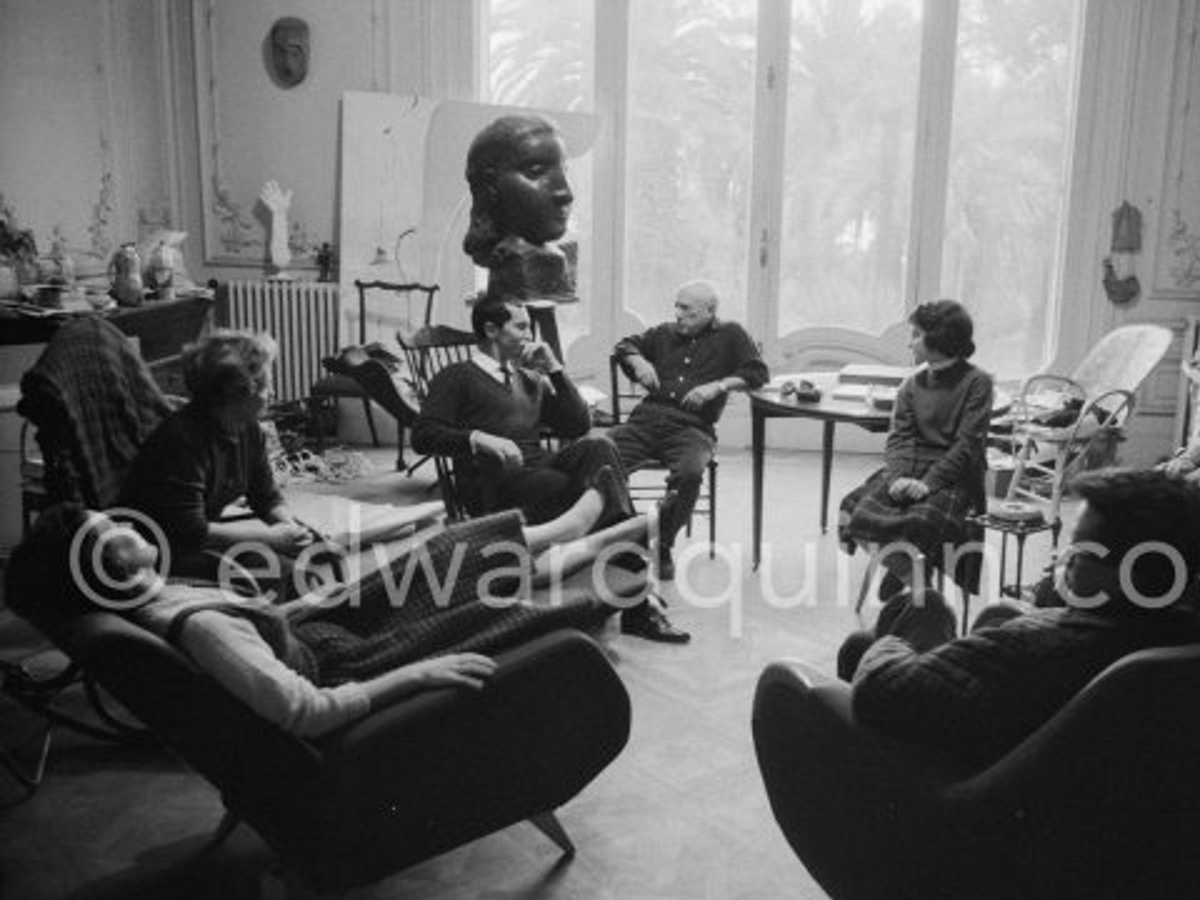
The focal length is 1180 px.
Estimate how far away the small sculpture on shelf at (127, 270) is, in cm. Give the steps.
Edges: (122, 244), (129, 306)
Physical size ≈ 26.9 cm
Size in pixels = sqrt((129 - 122)^2 + (306 - 244)^2) = 62 px
Distance from the camera = focal length * physical size / size in pixels = 1180 * 26.9 / 62 = 512.0 cm
